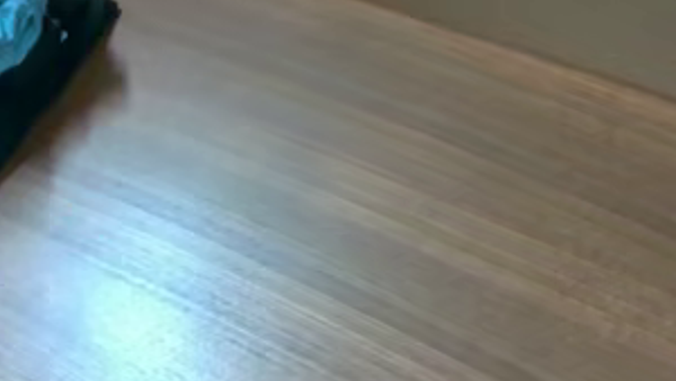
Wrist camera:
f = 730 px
depth to the spot at (x=384, y=172) (centimetres): 50.5
distance from camera to the spot at (x=332, y=145) (centimetres): 52.4
point-to-point distance the spot at (x=332, y=145)–the spot at (x=384, y=172) (centimetres): 4.5
the spot at (x=647, y=176) / the spot at (x=314, y=122) distance (centimetres): 23.5
camera depth of the spot at (x=271, y=300) (centimetres): 47.3
the spot at (x=366, y=312) distance from viewpoint (centimetres): 45.7
distance camera to the spot at (x=357, y=102) (centimetres): 54.0
